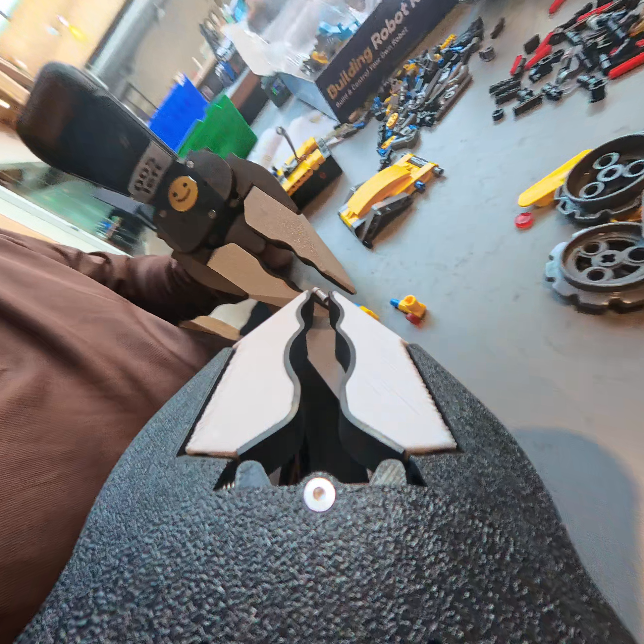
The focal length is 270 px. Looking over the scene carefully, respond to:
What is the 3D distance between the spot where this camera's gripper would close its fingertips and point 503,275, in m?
0.099

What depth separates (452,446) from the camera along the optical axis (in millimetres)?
65

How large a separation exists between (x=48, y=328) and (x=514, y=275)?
332 mm

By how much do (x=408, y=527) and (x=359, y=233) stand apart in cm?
20.9

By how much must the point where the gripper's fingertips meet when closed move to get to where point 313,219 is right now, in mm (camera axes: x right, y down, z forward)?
(-10, -101, 151)

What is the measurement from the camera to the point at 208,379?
83 mm

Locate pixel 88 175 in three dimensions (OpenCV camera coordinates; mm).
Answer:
(-123, -77, 142)

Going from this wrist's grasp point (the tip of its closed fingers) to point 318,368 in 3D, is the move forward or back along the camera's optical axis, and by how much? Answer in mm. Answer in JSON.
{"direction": "forward", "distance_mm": 47}

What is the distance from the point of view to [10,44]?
3915mm

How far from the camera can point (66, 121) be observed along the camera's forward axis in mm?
122

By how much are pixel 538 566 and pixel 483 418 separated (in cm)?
3.1

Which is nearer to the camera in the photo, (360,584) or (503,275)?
(360,584)

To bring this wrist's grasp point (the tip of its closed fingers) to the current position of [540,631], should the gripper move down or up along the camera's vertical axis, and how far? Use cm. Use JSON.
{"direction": "down", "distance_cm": 5.7}

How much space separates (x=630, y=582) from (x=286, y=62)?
0.587 metres

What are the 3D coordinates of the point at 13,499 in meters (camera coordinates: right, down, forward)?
(-0.175, 0.101, 0.153)

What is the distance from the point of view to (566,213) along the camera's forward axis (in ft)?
0.429

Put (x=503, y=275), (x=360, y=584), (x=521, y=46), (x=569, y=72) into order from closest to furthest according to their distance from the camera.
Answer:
(x=360, y=584) → (x=503, y=275) → (x=569, y=72) → (x=521, y=46)

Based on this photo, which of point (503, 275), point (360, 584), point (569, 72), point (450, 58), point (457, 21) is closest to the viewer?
point (360, 584)

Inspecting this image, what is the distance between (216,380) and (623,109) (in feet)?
0.785

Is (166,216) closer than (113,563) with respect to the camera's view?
No

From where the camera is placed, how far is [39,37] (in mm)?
4001

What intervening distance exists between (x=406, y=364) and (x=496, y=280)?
9.5 cm

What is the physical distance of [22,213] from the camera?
141.96 inches

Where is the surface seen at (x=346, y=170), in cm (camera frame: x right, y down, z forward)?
(2.8, -17.1, 30.5)

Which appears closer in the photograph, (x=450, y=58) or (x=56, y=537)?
(x=56, y=537)

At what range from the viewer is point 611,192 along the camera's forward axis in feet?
0.400

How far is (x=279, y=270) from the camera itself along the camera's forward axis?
299mm
